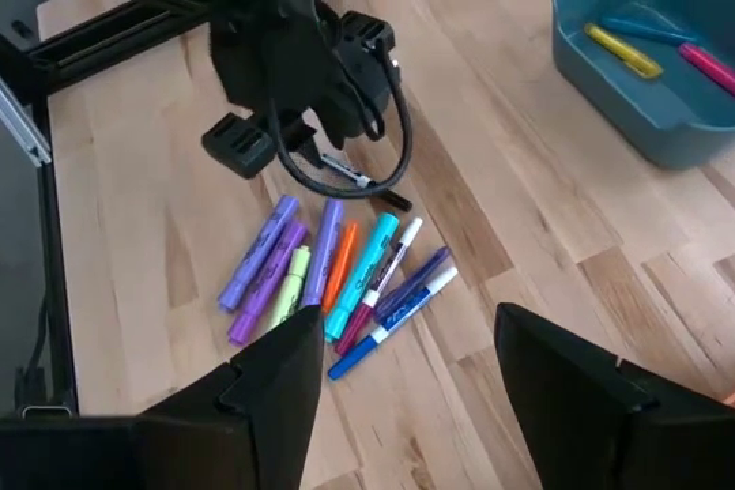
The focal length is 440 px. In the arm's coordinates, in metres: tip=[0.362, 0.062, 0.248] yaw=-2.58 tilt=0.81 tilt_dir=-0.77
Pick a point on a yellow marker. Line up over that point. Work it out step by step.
Yellow marker: pixel (641, 63)
Where the gripper would land: (468, 402)
Gap right in the image ~ 0.186 m
Gap up in the image ~ 0.296 m
Image right, in the arm's axes = (cos(yaw), sin(yaw)) = (cos(-2.58), sin(-2.58)) = (-0.846, -0.533)
Image up, in the arm's axes = (-sin(yaw), cos(yaw)) = (0.533, -0.846)
Move = gap right * image right + gap up * image up = 0.186 * (-0.846, -0.533) + 0.296 * (0.533, -0.846) = (0.000, -0.350) m
Target = tip + move = (0.362, 0.062) + (0.000, -0.350) = (0.362, -0.288) m
Length of the move = sqrt(0.000**2 + (-0.350)**2) = 0.350 m
Already lined up (within 0.02 m)? 0.350 >= 0.02, so no
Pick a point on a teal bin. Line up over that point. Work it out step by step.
Teal bin: pixel (659, 106)
Where the gripper would land: (468, 402)
Gap right in the image ~ 0.194 m
Gap up in the image ~ 0.251 m
Image right, in the arm's axes = (cos(yaw), sin(yaw)) = (cos(-2.58), sin(-2.58)) = (-0.846, -0.533)
Image up, in the arm's axes = (-sin(yaw), cos(yaw)) = (0.533, -0.846)
Move = gap right * image right + gap up * image up = 0.194 * (-0.846, -0.533) + 0.251 * (0.533, -0.846) = (-0.030, -0.316) m
Target = tip + move = (0.362, 0.062) + (-0.030, -0.316) = (0.332, -0.254) m
Length of the move = sqrt((-0.030)**2 + (-0.316)**2) = 0.317 m
Already lined up (within 0.02 m)? 0.317 >= 0.02, so no
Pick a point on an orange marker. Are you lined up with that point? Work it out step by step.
Orange marker: pixel (351, 230)
Where the gripper would land: (468, 402)
Gap right in the image ~ -0.091 m
Gap up in the image ~ 0.147 m
Image right, in the arm's axes = (cos(yaw), sin(yaw)) = (cos(-2.58), sin(-2.58)) = (-0.846, -0.533)
Image up, in the arm's axes = (-sin(yaw), cos(yaw)) = (0.533, -0.846)
Move = gap right * image right + gap up * image up = -0.091 * (-0.846, -0.533) + 0.147 * (0.533, -0.846) = (0.155, -0.076) m
Target = tip + move = (0.362, 0.062) + (0.155, -0.076) = (0.517, -0.014) m
Length of the move = sqrt(0.155**2 + (-0.076)**2) = 0.173 m
Lined up (within 0.02 m)? 0.173 >= 0.02, so no
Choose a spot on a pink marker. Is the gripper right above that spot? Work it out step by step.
Pink marker: pixel (713, 68)
Where the gripper would land: (468, 402)
Gap right in the image ~ 0.243 m
Gap up in the image ~ 0.279 m
Image right, in the arm's axes = (cos(yaw), sin(yaw)) = (cos(-2.58), sin(-2.58)) = (-0.846, -0.533)
Image up, in the arm's axes = (-sin(yaw), cos(yaw)) = (0.533, -0.846)
Move = gap right * image right + gap up * image up = 0.243 * (-0.846, -0.533) + 0.279 * (0.533, -0.846) = (-0.057, -0.366) m
Target = tip + move = (0.362, 0.062) + (-0.057, -0.366) = (0.305, -0.304) m
Length of the move = sqrt((-0.057)**2 + (-0.366)**2) = 0.370 m
Lined up (within 0.02 m)? 0.370 >= 0.02, so no
